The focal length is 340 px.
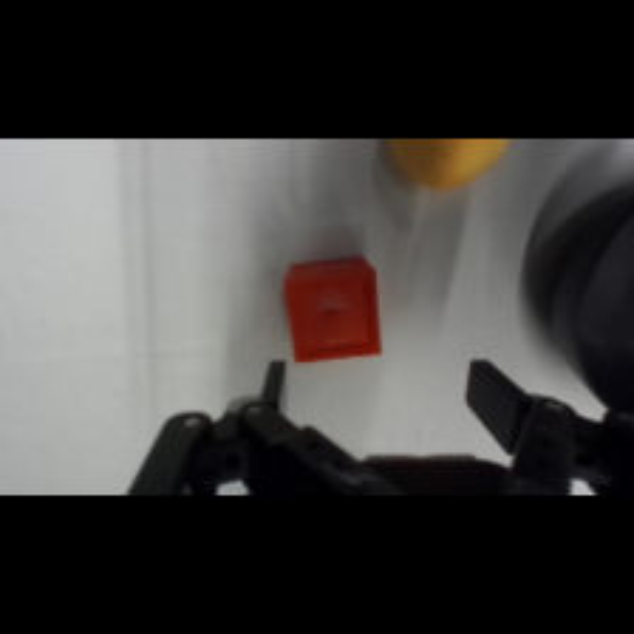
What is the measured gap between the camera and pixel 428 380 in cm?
27.6

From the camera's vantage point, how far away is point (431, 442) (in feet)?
0.968

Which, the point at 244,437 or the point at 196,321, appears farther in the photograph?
the point at 196,321

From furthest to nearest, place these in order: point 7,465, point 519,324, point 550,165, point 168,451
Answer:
point 7,465, point 519,324, point 550,165, point 168,451

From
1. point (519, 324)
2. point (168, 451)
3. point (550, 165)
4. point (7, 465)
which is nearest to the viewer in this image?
point (168, 451)

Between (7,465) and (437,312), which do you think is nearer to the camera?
(437,312)

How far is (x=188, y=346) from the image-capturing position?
0.877 ft

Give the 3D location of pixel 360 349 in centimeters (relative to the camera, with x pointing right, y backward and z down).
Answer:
(2.6, -21.1, 1.7)

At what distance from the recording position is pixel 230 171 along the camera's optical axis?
0.228m

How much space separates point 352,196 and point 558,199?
141mm

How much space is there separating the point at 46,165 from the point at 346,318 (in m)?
0.223

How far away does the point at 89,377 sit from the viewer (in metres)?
0.276

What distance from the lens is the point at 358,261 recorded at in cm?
23.0

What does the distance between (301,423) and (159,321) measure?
14.0 cm

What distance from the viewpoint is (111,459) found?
0.301m

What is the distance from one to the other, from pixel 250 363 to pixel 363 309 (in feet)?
0.370

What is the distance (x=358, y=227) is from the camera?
23.9 centimetres

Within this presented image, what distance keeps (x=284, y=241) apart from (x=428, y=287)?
0.110 meters

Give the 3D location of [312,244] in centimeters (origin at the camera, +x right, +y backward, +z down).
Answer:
(-0.4, -24.3, -5.4)

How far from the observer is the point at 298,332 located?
20.6 centimetres

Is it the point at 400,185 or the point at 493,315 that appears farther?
the point at 493,315

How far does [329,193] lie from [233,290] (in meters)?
0.097

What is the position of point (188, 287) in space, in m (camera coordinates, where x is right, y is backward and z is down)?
(-0.096, -0.252, -0.025)
